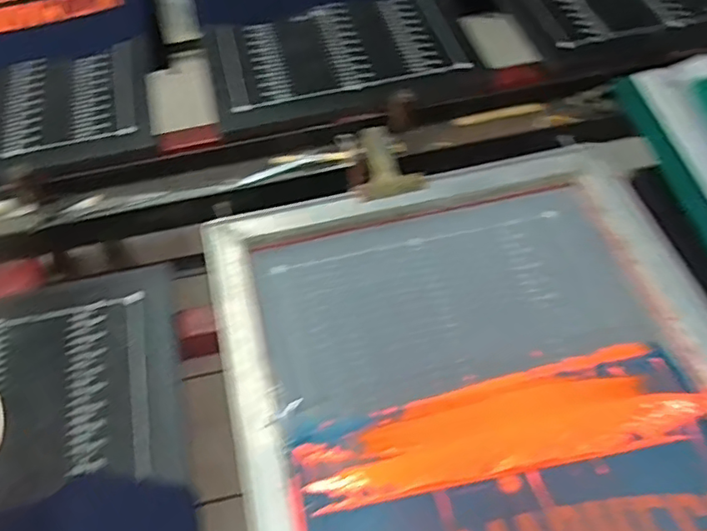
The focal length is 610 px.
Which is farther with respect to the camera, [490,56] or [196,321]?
[490,56]

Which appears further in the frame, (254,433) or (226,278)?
(226,278)

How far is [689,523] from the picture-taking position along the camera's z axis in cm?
54.8

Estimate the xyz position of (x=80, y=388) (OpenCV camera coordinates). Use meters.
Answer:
(-0.281, 0.126, 0.596)

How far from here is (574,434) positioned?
0.59 meters

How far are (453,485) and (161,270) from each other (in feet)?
1.26

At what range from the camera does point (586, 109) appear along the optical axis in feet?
2.63

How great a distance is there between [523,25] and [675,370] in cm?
52.7

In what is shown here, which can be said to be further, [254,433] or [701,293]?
[701,293]

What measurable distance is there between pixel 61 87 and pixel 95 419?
51.2cm

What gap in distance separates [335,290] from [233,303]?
111mm

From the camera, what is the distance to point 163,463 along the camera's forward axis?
0.56 metres

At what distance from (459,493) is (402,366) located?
12.4 centimetres

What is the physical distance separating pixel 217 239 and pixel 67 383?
0.22m

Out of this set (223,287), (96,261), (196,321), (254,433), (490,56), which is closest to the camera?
(254,433)

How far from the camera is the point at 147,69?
2.976 feet

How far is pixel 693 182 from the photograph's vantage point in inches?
28.31

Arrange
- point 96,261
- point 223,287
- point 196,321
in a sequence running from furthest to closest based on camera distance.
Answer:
point 96,261 → point 196,321 → point 223,287

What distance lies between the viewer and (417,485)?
56.0 cm

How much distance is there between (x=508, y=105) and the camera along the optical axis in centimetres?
81.5

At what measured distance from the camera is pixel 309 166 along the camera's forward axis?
73.7 cm

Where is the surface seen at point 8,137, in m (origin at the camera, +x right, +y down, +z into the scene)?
(-0.480, -0.178, 0.787)

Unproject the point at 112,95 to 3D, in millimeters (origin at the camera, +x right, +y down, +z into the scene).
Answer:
(-348, -245, 832)
